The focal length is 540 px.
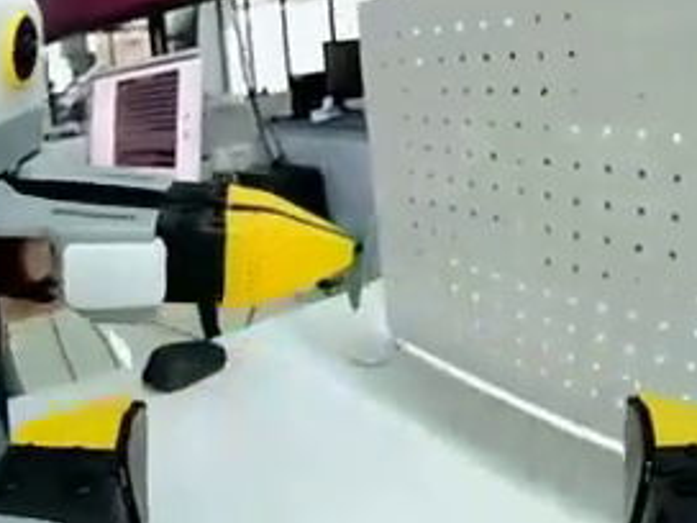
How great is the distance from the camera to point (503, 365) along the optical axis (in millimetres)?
473

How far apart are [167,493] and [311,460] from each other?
12.5 centimetres

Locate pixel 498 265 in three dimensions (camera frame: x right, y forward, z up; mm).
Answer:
(124, 441, -5)

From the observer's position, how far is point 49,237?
0.452 feet

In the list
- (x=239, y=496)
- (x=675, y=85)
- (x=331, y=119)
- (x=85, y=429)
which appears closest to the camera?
(x=85, y=429)

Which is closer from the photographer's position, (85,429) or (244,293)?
(85,429)

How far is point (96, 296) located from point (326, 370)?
1.467 feet

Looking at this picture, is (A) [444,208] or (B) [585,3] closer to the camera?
(B) [585,3]

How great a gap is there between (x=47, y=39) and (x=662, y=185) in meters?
0.922

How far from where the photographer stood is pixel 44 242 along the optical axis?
0.141 meters

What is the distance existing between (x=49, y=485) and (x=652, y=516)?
0.323 feet

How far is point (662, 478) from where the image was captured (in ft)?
0.241

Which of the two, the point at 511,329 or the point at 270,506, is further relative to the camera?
the point at 511,329

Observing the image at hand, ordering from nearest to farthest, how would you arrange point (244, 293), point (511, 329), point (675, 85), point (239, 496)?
point (244, 293), point (675, 85), point (239, 496), point (511, 329)

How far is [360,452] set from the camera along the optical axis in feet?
1.469

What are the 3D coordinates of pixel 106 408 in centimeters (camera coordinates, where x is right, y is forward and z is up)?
(-5.2, 10.7, -3.4)

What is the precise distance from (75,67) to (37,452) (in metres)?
6.038

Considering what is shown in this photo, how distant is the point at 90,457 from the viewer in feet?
0.292

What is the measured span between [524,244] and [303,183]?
7.608ft

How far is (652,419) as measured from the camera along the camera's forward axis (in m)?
0.090

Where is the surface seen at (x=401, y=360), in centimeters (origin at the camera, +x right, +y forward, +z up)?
(5.5, 58.0, -10.8)

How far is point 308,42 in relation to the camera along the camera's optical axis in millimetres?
5095

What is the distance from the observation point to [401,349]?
1.962 feet
